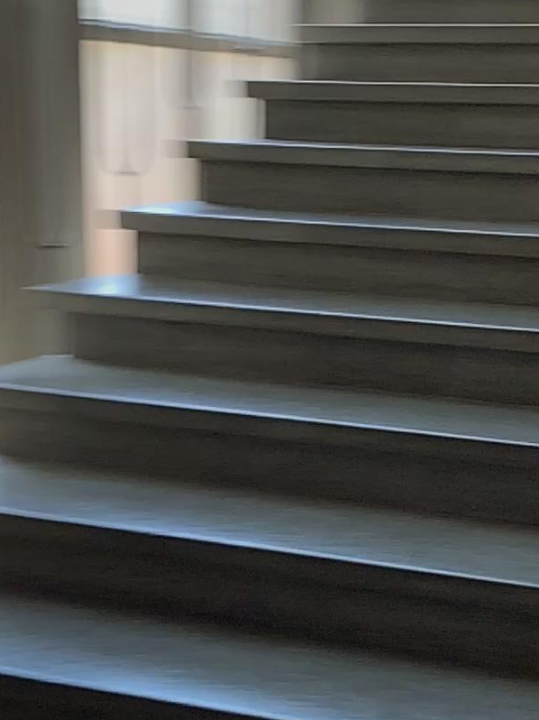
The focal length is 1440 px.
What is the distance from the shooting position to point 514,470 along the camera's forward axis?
2.57 meters

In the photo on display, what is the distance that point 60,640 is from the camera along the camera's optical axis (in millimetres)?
2471

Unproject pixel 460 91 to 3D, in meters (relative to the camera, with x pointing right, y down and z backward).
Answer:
(0.50, -0.70, -3.80)

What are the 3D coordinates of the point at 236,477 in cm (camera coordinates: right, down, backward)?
(-6, 23, -275)

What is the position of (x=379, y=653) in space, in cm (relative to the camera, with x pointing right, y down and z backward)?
(18, 48, -233)

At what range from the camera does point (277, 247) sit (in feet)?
11.0

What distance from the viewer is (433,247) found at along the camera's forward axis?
321cm

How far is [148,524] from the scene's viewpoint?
254 centimetres

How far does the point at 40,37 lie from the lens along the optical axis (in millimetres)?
3525

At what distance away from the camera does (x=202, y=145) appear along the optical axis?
12.8 ft

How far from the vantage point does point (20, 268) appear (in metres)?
3.81

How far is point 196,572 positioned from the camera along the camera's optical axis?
2488 millimetres
